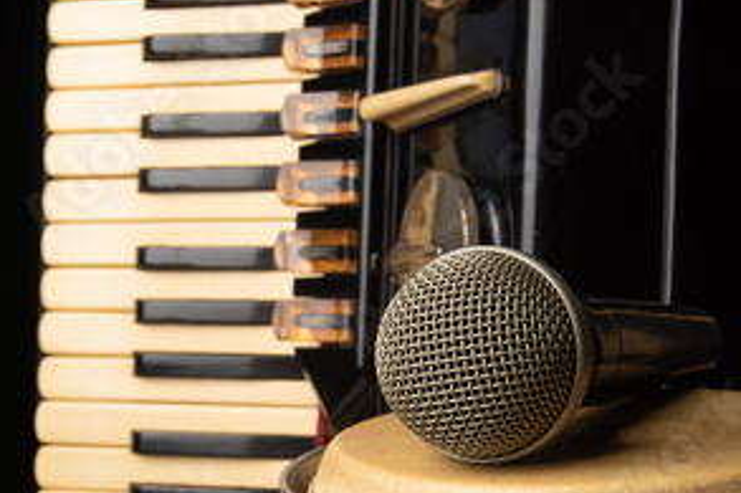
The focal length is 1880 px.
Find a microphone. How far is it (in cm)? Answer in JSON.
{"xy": [519, 352], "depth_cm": 46.4}
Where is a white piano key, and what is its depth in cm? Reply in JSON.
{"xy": [165, 418], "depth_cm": 73.9}
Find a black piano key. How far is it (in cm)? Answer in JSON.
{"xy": [218, 446], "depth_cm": 73.1}
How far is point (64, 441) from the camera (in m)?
0.751
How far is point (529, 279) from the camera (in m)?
0.472
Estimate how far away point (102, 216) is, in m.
0.741
